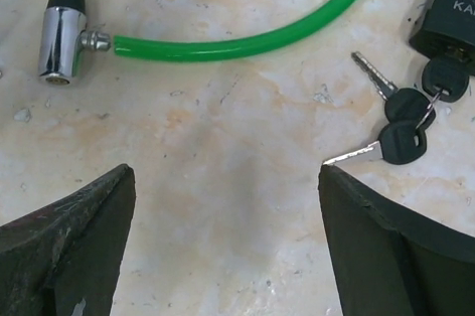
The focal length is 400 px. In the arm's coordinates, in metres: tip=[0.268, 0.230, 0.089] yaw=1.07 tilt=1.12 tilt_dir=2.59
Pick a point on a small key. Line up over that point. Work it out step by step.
Small key: pixel (402, 143)
Going straight down, the gripper lands at: (216, 187)
Gap right in the image ≈ 0.108 m
Gap up in the image ≈ 0.026 m
Image right, in the arm's axes = (cos(yaw), sin(yaw)) = (cos(1.07), sin(1.07)) = (0.480, 0.877)
Image up, in the arm's axes = (-sin(yaw), cos(yaw)) = (-0.877, 0.480)
Move = gap right · image right + gap up · image up = 0.108 · (0.480, 0.877) + 0.026 · (-0.877, 0.480) = (0.029, 0.107) m
New position = tip + move = (0.268, 0.230) + (0.029, 0.107) = (0.297, 0.337) m
Length of the move = √(0.029² + 0.107²) = 0.111 m
Already lined up (within 0.02 m)? 0.111 ≥ 0.02, so no
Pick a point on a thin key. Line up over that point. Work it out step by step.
Thin key: pixel (385, 88)
Going straight down, the gripper lands at: (216, 187)
Gap right in the image ≈ 0.104 m
Gap up in the image ≈ 0.062 m
Image right, in the arm's axes = (cos(yaw), sin(yaw)) = (cos(1.07), sin(1.07)) = (0.480, 0.877)
Image up, in the arm's axes = (-sin(yaw), cos(yaw)) = (-0.877, 0.480)
Move = gap right · image right + gap up · image up = 0.104 · (0.480, 0.877) + 0.062 · (-0.877, 0.480) = (-0.004, 0.121) m
New position = tip + move = (0.268, 0.230) + (-0.004, 0.121) = (0.264, 0.351) m
Length of the move = √((-0.004)² + 0.121²) = 0.121 m
Already lined up (within 0.02 m)? 0.121 ≥ 0.02, so no
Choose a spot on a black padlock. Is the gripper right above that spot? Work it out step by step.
Black padlock: pixel (466, 24)
Going straight down, the gripper lands at: (216, 187)
Gap right in the image ≈ 0.143 m
Gap up in the image ≈ 0.094 m
Image right, in the arm's axes = (cos(yaw), sin(yaw)) = (cos(1.07), sin(1.07)) = (0.480, 0.877)
Image up, in the arm's axes = (-sin(yaw), cos(yaw)) = (-0.877, 0.480)
Move = gap right · image right + gap up · image up = 0.143 · (0.480, 0.877) + 0.094 · (-0.877, 0.480) = (-0.014, 0.171) m
New position = tip + move = (0.268, 0.230) + (-0.014, 0.171) = (0.254, 0.401) m
Length of the move = √((-0.014)² + 0.171²) = 0.172 m
Lined up (within 0.02 m)? 0.172 ≥ 0.02, so no
